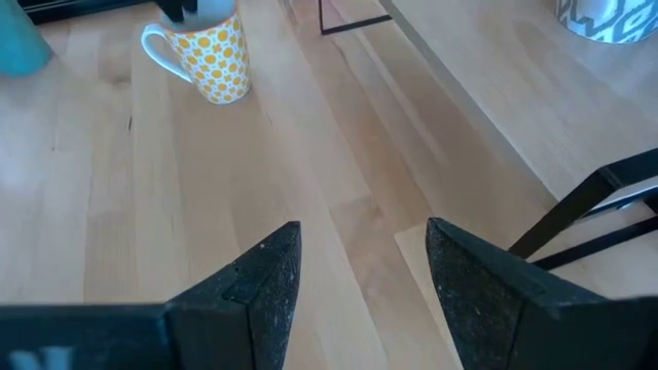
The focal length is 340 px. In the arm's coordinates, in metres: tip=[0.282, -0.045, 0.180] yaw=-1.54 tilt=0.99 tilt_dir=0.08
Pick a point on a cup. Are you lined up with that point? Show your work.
Cup: at (207, 40)
Spot straight below the gripper: (358, 350)
Offset right in the picture: about -0.140 m
Offset up in the picture: about 0.269 m
Picture right, in the arm's axes = (cos(yaw), sin(yaw)) = (cos(-1.54), sin(-1.54)) = (0.031, -1.000)
Picture up, in the arm's axes = (-sin(yaw), cos(yaw)) = (1.000, 0.031)
Move = offset right * picture right + offset up * picture up = -0.140 * (0.031, -1.000) + 0.269 * (1.000, 0.031) = (0.265, 0.148) m
Goal = tip + move = (0.282, -0.045) + (0.265, 0.148) = (0.547, 0.103) m
Distance to move = sqrt(0.265^2 + 0.148^2) = 0.304 m
Lined up (within 0.02 m)? 0.304 >= 0.02, so no
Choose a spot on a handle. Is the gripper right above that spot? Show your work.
Handle: at (154, 29)
Spot straight below the gripper: (358, 350)
Offset right in the picture: about -0.197 m
Offset up in the picture: about 0.286 m
Picture right, in the arm's axes = (cos(yaw), sin(yaw)) = (cos(-1.54), sin(-1.54)) = (0.031, -1.000)
Picture up, in the arm's axes = (-sin(yaw), cos(yaw)) = (1.000, 0.031)
Move = offset right * picture right + offset up * picture up = -0.197 * (0.031, -1.000) + 0.286 * (1.000, 0.031) = (0.280, 0.206) m
Goal = tip + move = (0.282, -0.045) + (0.280, 0.206) = (0.562, 0.161) m
Distance to move = sqrt(0.280^2 + 0.206^2) = 0.348 m
Lined up (within 0.02 m)? 0.348 >= 0.02, so no
